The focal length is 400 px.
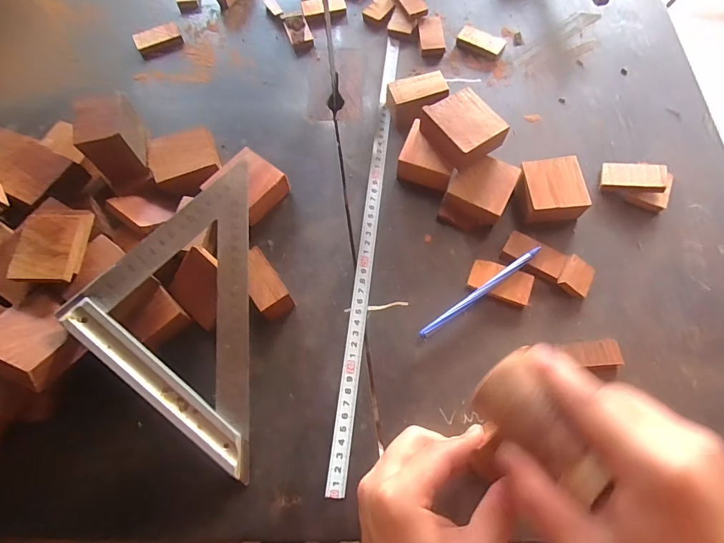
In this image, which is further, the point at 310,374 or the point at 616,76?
the point at 616,76

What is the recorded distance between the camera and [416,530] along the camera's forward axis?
0.227m

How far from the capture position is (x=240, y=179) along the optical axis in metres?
0.354

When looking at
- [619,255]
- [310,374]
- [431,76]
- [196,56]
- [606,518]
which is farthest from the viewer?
[196,56]

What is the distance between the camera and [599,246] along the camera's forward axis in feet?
1.271

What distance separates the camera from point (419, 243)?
0.394m

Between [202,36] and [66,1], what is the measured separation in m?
0.190

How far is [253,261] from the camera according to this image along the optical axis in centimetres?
34.8

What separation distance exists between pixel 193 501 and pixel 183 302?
0.162 meters

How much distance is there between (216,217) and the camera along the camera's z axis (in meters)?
0.344

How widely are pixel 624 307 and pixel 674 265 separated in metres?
0.069

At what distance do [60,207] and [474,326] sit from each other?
0.371 meters

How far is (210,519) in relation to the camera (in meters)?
0.310

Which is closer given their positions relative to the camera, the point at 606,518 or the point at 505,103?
the point at 606,518

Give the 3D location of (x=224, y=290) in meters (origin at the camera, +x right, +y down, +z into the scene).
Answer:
(-0.114, 0.016, 0.334)

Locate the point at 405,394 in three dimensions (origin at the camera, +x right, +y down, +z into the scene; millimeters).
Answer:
(37, 103, 340)

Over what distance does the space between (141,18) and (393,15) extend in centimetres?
31.6

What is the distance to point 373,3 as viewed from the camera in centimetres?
51.1

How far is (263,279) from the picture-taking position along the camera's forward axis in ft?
1.126

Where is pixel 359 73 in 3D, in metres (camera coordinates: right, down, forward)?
(-0.003, -0.235, 0.478)

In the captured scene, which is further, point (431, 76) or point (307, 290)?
point (431, 76)

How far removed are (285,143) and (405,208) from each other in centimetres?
15.4

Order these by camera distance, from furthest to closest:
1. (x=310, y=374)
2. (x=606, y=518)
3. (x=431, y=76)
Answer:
(x=431, y=76) > (x=310, y=374) > (x=606, y=518)
